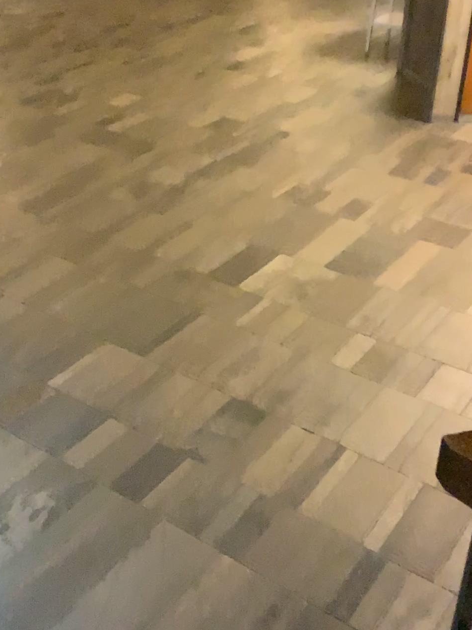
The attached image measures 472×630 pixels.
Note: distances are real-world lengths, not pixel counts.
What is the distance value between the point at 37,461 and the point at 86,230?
6.37 feet

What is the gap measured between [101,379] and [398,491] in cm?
138

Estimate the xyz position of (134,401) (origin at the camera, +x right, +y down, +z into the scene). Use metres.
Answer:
(-0.43, 0.37, 3.36)

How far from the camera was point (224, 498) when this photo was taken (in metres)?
2.91

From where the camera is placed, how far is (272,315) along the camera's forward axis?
3923 millimetres

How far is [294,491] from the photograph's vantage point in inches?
115

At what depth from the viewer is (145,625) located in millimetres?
2448

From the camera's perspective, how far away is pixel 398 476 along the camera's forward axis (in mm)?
2992

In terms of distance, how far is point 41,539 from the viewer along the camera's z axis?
273 cm

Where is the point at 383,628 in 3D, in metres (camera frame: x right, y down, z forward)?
(0.46, 0.98, 2.44)

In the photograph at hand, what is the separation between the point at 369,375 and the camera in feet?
11.6

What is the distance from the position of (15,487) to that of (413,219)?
9.60 feet

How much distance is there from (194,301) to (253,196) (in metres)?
1.21

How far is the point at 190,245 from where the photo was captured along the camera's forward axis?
4.51 m

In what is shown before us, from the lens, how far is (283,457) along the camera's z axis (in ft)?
10.1

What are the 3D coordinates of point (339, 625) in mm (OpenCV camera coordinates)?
(323, 970, 2454)
